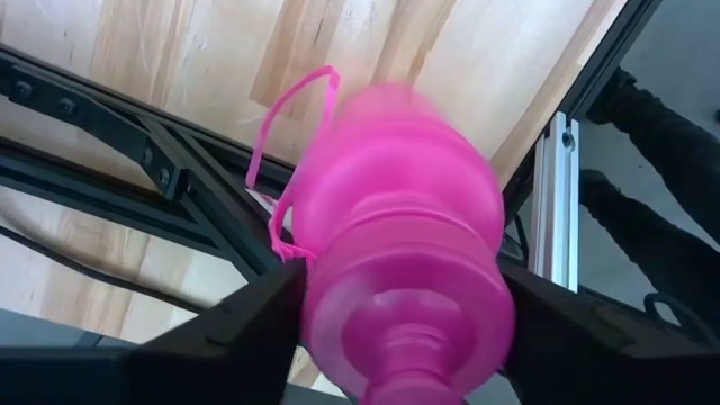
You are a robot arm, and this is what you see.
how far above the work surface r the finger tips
14.7 centimetres
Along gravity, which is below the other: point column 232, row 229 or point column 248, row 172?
point column 248, row 172
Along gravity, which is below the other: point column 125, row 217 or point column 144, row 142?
point column 125, row 217
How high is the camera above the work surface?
23.8 centimetres
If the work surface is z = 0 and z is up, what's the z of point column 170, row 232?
2.1 centimetres
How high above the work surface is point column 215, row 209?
8.3 centimetres
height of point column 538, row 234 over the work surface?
5.1 centimetres
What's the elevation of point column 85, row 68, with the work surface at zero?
0.0 centimetres
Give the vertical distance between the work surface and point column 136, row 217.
1.9 centimetres
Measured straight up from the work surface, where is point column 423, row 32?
0.0 centimetres
